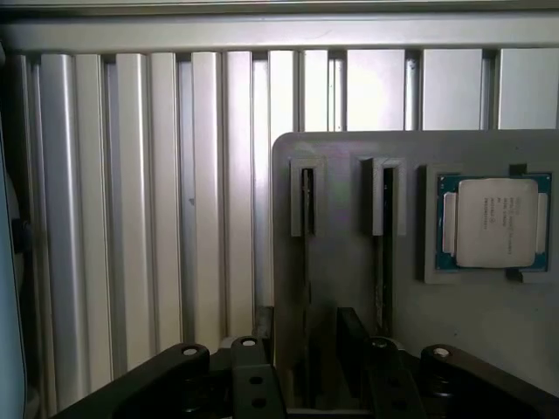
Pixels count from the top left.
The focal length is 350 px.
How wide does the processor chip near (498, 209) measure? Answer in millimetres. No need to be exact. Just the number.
38
